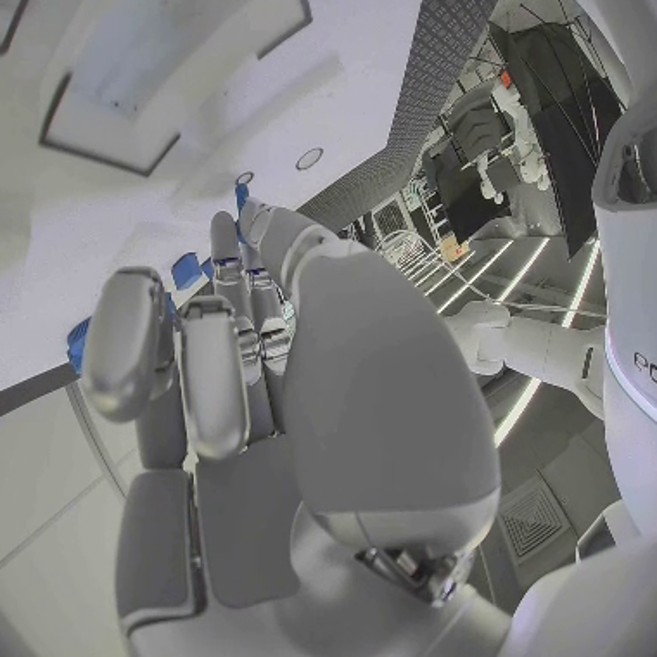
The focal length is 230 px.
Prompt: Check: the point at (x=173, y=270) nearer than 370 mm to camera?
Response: yes

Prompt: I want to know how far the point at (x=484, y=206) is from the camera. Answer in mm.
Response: 2288 mm

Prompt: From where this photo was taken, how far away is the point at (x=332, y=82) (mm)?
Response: 89 mm

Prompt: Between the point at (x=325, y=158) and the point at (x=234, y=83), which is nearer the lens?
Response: the point at (x=234, y=83)

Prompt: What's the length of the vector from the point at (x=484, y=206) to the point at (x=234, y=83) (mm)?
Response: 3132 mm

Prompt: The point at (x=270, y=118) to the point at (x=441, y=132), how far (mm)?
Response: 2298 mm

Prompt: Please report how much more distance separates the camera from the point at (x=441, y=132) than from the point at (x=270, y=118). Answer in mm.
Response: 1562 mm

